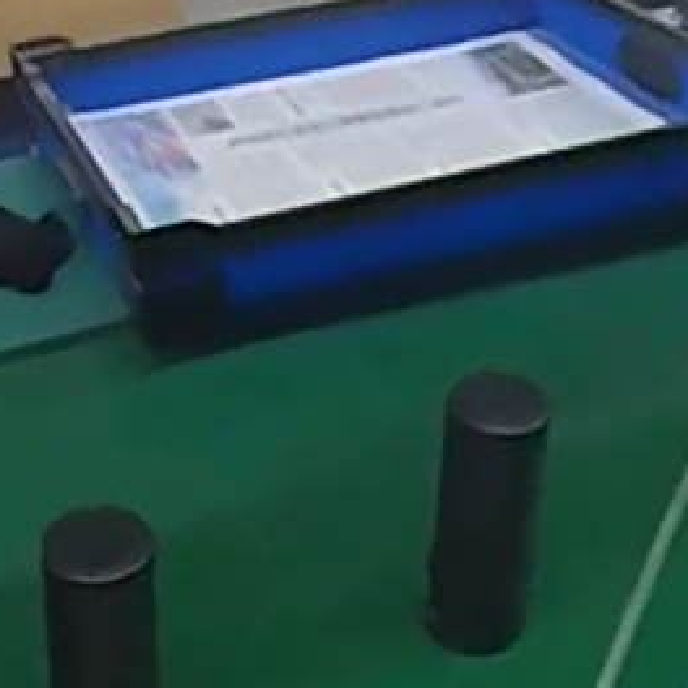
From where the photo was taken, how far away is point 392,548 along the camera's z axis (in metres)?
0.983

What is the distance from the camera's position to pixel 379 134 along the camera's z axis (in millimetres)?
1529

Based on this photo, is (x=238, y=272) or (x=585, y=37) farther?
(x=585, y=37)

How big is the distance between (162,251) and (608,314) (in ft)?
1.215

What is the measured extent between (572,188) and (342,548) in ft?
1.472

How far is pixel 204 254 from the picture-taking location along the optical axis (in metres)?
1.132

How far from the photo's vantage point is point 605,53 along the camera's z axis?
5.492ft

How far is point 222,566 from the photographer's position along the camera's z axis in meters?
0.990

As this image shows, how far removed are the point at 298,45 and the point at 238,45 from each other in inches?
2.96

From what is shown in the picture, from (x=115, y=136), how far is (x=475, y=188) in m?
0.427

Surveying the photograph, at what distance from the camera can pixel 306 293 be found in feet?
3.853

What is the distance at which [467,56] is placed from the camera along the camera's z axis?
165.3 cm

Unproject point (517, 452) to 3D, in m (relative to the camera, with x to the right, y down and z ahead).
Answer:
(0.092, 0.057, 0.817)

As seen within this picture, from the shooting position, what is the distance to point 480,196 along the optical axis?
1276 millimetres

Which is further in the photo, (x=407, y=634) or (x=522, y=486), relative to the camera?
(x=407, y=634)

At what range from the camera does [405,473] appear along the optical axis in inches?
40.26

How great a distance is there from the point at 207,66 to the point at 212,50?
0.027 m

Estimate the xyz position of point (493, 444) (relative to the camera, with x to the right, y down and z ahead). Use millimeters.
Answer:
(80, 53, 817)

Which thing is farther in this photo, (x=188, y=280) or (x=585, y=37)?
(x=585, y=37)

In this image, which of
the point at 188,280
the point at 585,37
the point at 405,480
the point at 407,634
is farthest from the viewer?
the point at 585,37

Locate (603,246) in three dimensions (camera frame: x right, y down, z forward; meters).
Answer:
(0.222, -0.086, 1.301)

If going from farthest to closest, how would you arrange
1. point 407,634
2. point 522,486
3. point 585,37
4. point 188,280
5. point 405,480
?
point 585,37 > point 188,280 > point 405,480 > point 407,634 > point 522,486

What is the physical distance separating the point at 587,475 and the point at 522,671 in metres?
0.247
